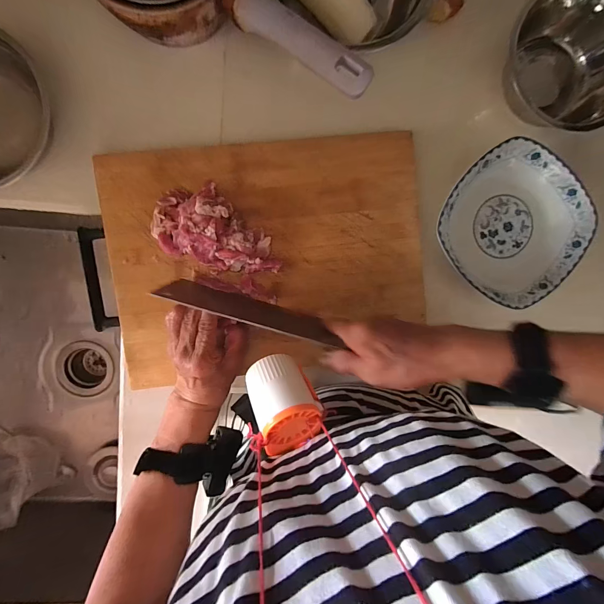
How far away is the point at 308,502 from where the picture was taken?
0.697 ft

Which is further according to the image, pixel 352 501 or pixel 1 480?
pixel 1 480

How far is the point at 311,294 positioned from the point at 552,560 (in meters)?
0.300

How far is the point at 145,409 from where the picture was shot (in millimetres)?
409

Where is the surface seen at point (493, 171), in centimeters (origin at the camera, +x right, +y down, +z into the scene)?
(24.3, -16.6, 39.6)

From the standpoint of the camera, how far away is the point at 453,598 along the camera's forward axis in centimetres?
13.2

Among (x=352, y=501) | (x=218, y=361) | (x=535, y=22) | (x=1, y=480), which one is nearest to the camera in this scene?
(x=352, y=501)

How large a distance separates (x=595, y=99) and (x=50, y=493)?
1.072m

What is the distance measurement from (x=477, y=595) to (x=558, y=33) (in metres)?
0.570

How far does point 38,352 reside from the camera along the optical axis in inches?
23.79

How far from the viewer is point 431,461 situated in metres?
0.196

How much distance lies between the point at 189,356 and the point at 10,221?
565 millimetres

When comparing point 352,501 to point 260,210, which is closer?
point 352,501

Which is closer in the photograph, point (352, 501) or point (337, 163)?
point (352, 501)

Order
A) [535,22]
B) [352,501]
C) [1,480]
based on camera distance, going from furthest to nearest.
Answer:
[1,480] → [535,22] → [352,501]

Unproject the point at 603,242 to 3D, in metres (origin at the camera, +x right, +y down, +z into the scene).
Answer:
(0.449, -0.089, 0.466)

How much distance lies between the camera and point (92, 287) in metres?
0.371

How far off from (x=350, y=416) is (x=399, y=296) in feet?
0.537

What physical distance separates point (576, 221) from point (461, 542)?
0.447 metres

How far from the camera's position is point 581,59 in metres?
0.399

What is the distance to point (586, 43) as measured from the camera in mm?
385

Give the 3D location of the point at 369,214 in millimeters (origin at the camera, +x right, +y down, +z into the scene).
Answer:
(83, -109, 388)

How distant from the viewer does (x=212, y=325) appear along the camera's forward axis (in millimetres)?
327
